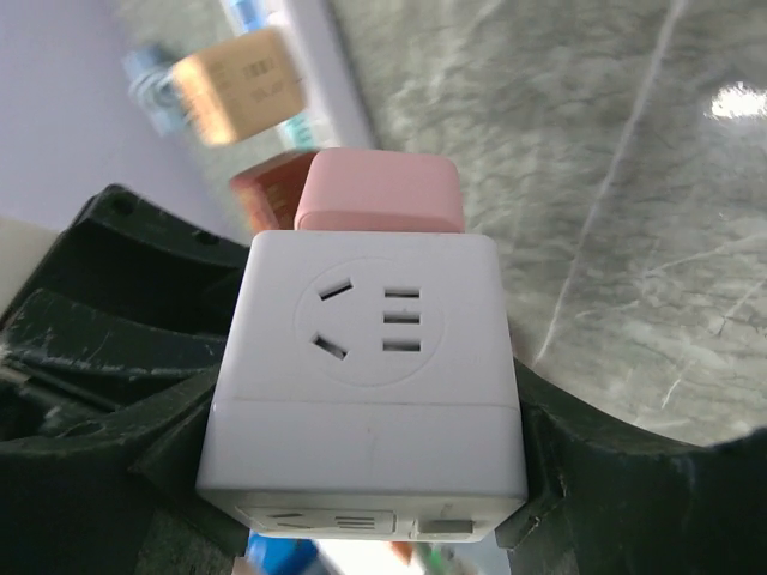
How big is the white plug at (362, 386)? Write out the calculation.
Physical size ≈ 6.9 cm
Opposite edges: (360, 537), (366, 232)
Apparent size = √((366 − 360)² + (537 − 232)²) = 305 px
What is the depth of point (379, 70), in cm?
29.6
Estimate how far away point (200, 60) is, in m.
0.279
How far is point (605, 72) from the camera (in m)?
0.193
